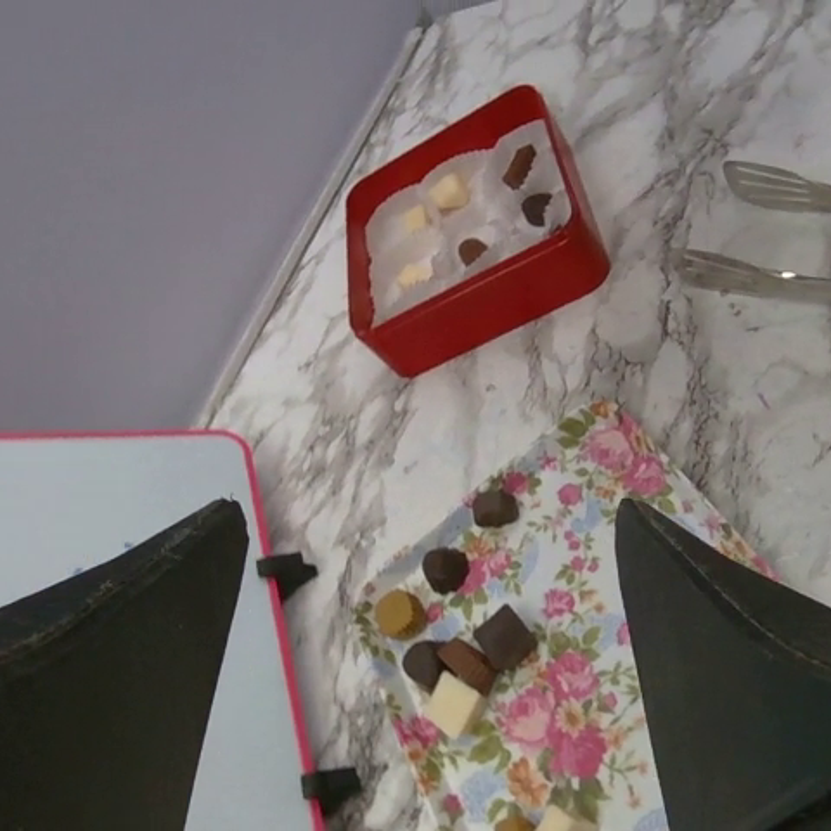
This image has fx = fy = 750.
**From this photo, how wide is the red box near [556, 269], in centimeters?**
roughly 19.6cm

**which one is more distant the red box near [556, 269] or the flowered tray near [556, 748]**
the red box

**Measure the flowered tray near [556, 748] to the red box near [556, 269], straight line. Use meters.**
roughly 0.296m

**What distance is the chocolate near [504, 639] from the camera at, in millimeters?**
roughly 404mm

